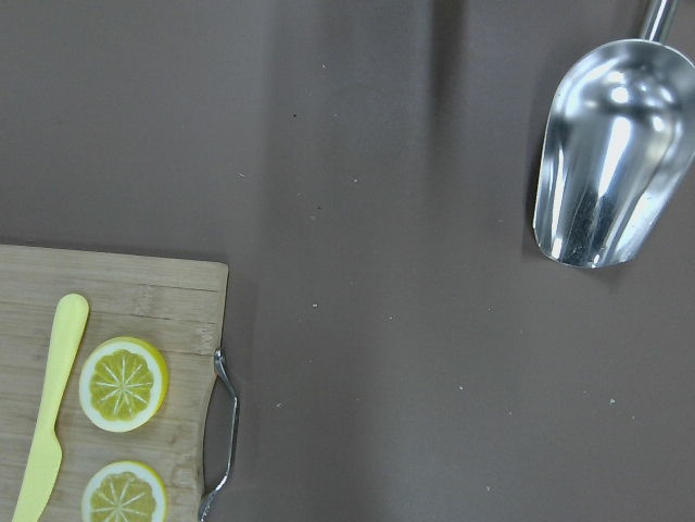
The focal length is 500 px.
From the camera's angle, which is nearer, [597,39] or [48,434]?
[48,434]

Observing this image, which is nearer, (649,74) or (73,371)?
(649,74)

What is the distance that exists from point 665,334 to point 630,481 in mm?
103

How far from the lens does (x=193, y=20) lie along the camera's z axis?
0.390m

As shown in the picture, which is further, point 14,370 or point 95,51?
point 95,51

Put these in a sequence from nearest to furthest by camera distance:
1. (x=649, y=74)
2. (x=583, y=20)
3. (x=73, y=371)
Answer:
(x=649, y=74), (x=73, y=371), (x=583, y=20)

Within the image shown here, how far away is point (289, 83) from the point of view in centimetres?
38.1

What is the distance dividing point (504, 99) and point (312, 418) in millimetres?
270

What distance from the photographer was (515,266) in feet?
1.175

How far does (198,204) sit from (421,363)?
0.661 feet

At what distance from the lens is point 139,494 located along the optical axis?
0.336m

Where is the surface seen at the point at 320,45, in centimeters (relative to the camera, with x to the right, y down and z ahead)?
(-2.1, -16.3, 38.2)

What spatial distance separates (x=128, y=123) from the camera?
15.16 inches

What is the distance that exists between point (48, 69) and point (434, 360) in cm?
37.2

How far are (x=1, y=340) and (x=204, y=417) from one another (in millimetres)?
156

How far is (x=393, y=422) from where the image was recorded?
1.158ft

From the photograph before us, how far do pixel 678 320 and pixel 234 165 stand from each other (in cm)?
33.6

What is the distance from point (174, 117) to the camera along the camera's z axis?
383mm

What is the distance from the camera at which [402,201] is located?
1.205ft

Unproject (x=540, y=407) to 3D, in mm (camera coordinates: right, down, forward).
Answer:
(133, 102, 348)

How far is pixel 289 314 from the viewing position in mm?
364

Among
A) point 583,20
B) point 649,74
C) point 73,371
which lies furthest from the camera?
point 583,20

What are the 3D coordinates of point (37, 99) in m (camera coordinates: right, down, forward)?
(-0.244, -0.125, 0.391)
